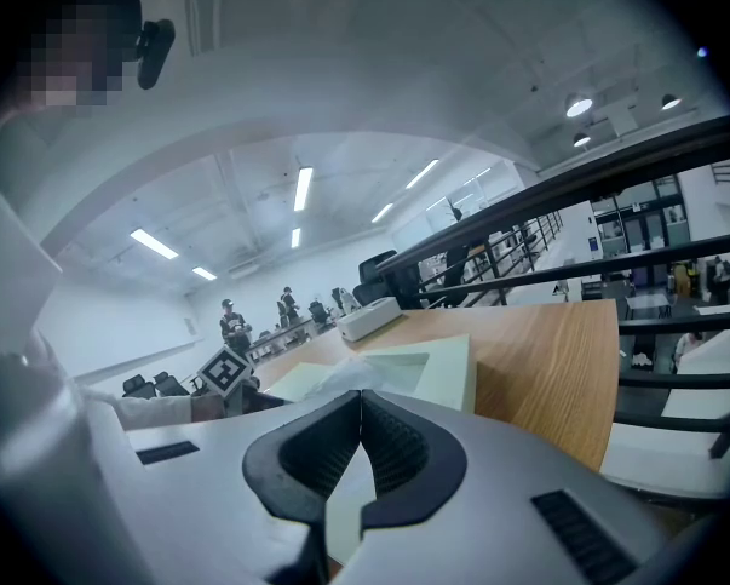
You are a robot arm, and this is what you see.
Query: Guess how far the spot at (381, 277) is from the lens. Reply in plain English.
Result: Looking through the camera, the spot at (381, 277) is about 1.264 m away.
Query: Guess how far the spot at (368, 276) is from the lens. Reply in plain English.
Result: Looking through the camera, the spot at (368, 276) is about 1.312 m away.
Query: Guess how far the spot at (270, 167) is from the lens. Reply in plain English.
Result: Looking through the camera, the spot at (270, 167) is about 2.573 m away.
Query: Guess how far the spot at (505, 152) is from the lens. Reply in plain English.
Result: Looking through the camera, the spot at (505, 152) is about 2.548 m away.
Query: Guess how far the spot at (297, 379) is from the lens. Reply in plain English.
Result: Looking through the camera, the spot at (297, 379) is about 0.498 m away.
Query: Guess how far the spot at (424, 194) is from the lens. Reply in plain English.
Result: Looking through the camera, the spot at (424, 194) is about 4.832 m away.
